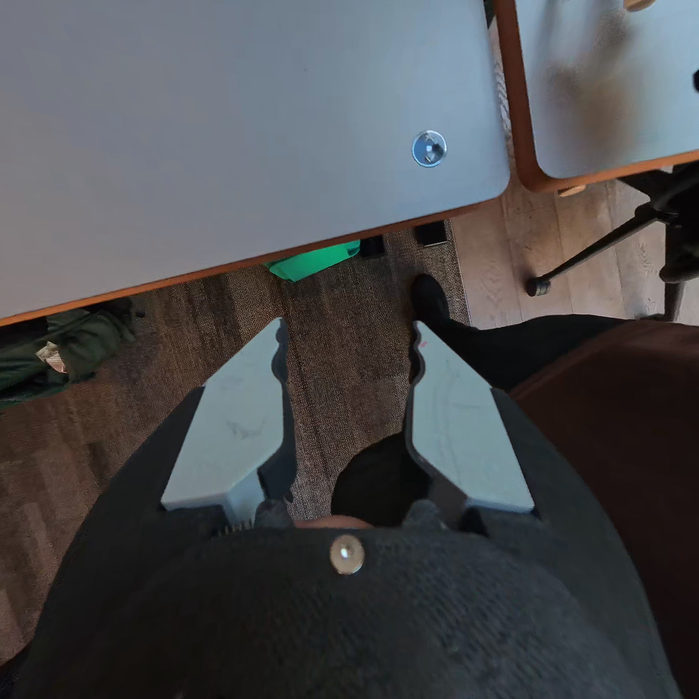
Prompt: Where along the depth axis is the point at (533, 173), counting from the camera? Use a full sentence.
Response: The range from the camera to the point at (533, 173) is 28.4 cm.

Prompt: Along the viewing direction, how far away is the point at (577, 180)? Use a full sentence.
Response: The estimated depth of the point at (577, 180) from the camera is 28.2 cm.

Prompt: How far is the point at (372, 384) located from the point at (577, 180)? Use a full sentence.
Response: The Euclidean distance from the point at (372, 384) to the point at (577, 180) measures 81.6 cm.

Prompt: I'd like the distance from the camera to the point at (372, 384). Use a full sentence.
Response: The depth of the point at (372, 384) is 103.4 cm.

